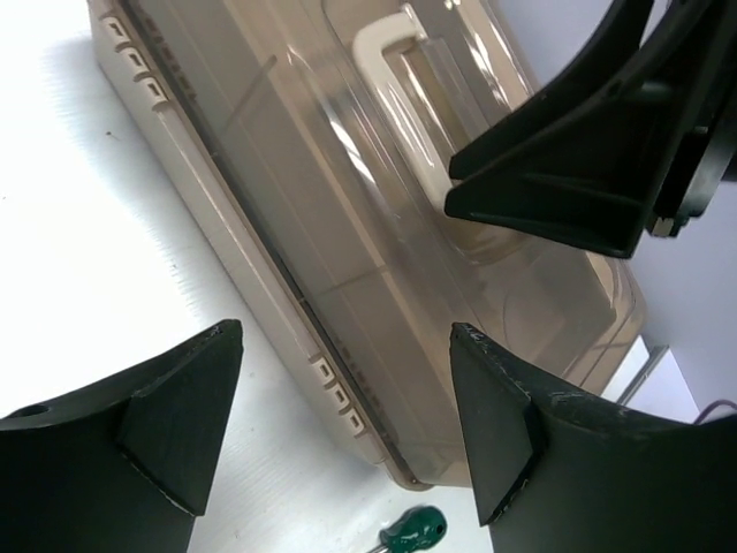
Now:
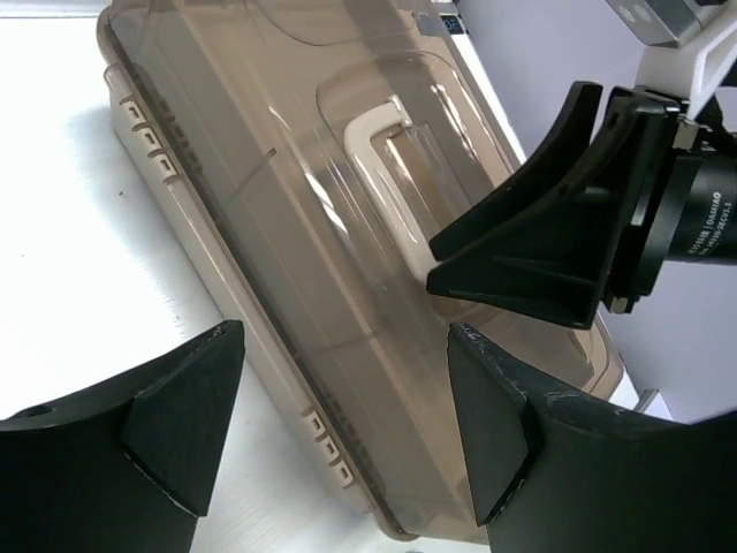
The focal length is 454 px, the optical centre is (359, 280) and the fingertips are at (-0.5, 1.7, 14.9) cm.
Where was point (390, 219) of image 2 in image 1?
[405, 140]
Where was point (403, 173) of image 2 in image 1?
[418, 91]
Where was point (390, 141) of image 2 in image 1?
[404, 56]
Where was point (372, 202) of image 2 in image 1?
[386, 122]
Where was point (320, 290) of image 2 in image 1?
[328, 222]
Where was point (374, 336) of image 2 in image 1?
[387, 269]
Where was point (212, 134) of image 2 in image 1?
[204, 50]
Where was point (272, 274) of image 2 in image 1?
[275, 211]
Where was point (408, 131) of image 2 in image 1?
[422, 46]
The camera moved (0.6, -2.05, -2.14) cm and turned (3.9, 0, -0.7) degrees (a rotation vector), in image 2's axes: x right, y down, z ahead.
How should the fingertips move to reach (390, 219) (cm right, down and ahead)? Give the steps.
In image 1: (405, 140)
Lens distortion: small
Corrected for the turn = (405, 140) rotated by (-3.9, 0, 0.7) degrees = (406, 174)
Disparity in y = 174 - 219 = -45 px
Pixels from centre = 174 - 280 = -106 px
Depth = (focal length * move down - pixels from centre * move ahead) / disparity = (454 * (-2.05) - (-106) * (-2.14)) / (-45) = (-930.7 - 226.84) / (-45) = -1157.54 / (-45) = 25.7 cm
Right of the camera = (x - centre x) * depth / focal length = (390 - 359) * 25.7 / 454 = 1.8 cm
Down from the camera = (y - centre y) * depth / focal length = (219 - 280) * 25.7 / 454 = -3.5 cm
From the fingertips = (right, down, depth) - fingertips = (1.8, -3.5, 25.7) - (-0.5, 1.7, 14.9) = (2.3, -5.2, 10.8) cm
Between the fingers? no
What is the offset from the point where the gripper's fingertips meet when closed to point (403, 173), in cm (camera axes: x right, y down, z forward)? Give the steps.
In image 1: (418, 91)
Lens distortion: small
Corrected for the turn = (418, 91) rotated by (-3.9, 0, 0.7) degrees = (419, 127)
Disparity in y = 127 - 173 = -46 px
Pixels from centre = 127 - 280 = -153 px
Depth = (focal length * move down - pixels from centre * move ahead) / disparity = (454 * (-2.05) - (-153) * (-2.14)) / (-46) = (-930.7 - 327.42) / (-46) = -1258.12 / (-46) = 27.4 cm
Right of the camera = (x - centre x) * depth / focal length = (403 - 359) * 27.4 / 454 = 2.7 cm
Down from the camera = (y - centre y) * depth / focal length = (173 - 280) * 27.4 / 454 = -6.5 cm
From the fingertips = (right, down, depth) - fingertips = (2.7, -6.5, 27.4) - (-0.5, 1.7, 14.9) = (3.2, -8.2, 12.5) cm
Between the fingers? no
